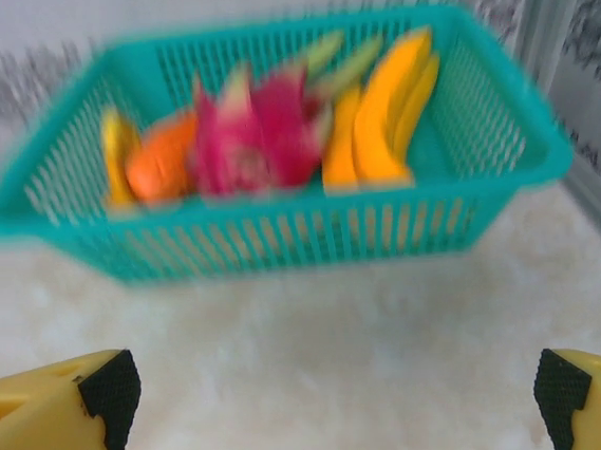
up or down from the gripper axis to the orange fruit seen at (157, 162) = down
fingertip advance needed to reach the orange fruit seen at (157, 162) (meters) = 0.25
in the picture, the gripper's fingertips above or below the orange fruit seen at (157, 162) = below
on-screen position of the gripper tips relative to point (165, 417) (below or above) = above
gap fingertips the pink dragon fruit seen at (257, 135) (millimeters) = 223
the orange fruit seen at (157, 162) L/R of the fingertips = left
